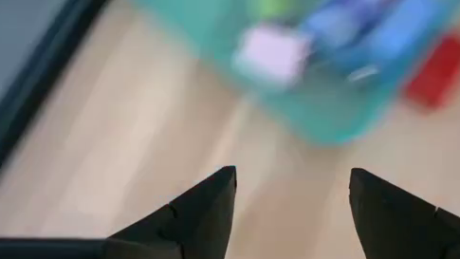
end effector to the pink charger cube at pixel (271, 55) axial = 0.134 metres
end effector to the red block at pixel (432, 85) axial = 0.134 metres
planar TCP move to the red block at pixel (432, 85) = right 0.119 metres / up 0.005 metres
the pink charger cube at pixel (271, 55) left/right from fingers = left 0.004 metres
